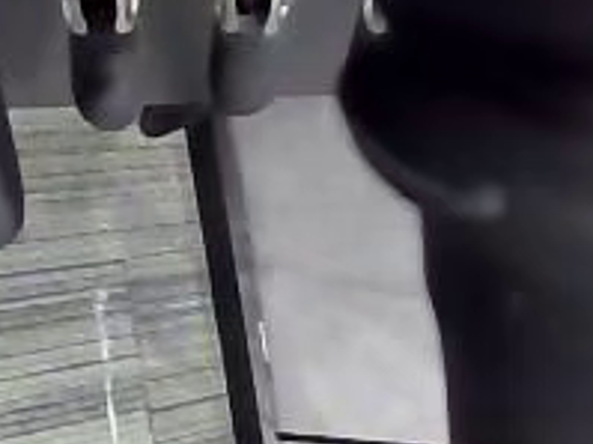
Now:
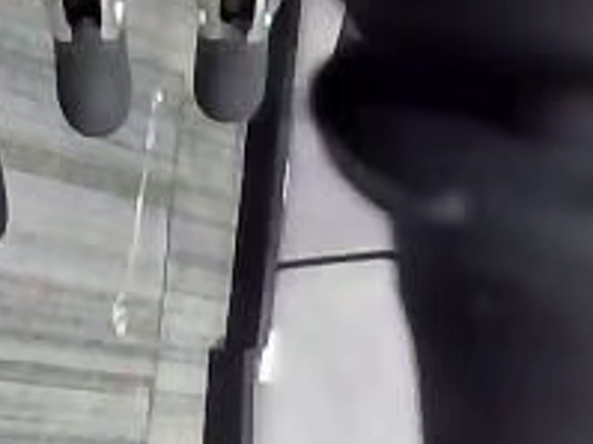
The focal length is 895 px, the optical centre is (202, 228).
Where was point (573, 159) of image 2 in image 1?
on the gripper
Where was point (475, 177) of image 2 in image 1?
on the gripper
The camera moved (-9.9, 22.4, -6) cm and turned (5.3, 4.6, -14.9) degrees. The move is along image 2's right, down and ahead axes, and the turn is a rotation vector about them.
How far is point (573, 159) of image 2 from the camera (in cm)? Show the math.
Same point in image 1: it moves with the camera, so can't triangulate
Estimated depth ≈ 6.0 cm
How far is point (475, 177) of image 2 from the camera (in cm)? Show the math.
Same point in image 1: it moves with the camera, so can't triangulate
Estimated depth ≈ 6.3 cm
